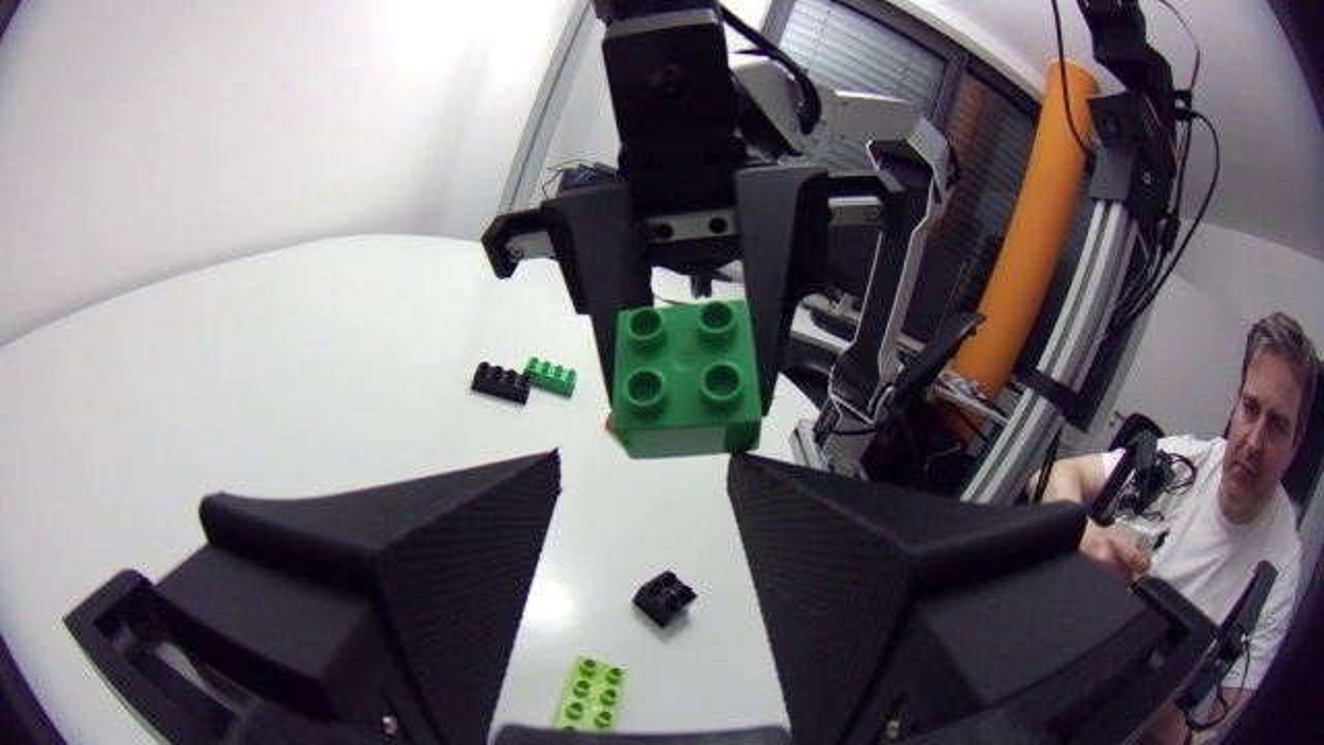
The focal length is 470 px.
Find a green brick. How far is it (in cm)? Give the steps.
Position in the image: (685, 381)
Edge pixels: (678, 305), (691, 453)
Apparent size = √((691 - 678)² + (453 - 305)²) = 149 px
Real size ≈ 3.4 cm
Depth = focal length × real size / apparent size = 470 × 3.4 / 149 = 10.7 cm
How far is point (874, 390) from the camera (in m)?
0.519
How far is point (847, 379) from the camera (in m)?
0.551
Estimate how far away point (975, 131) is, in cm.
241.1
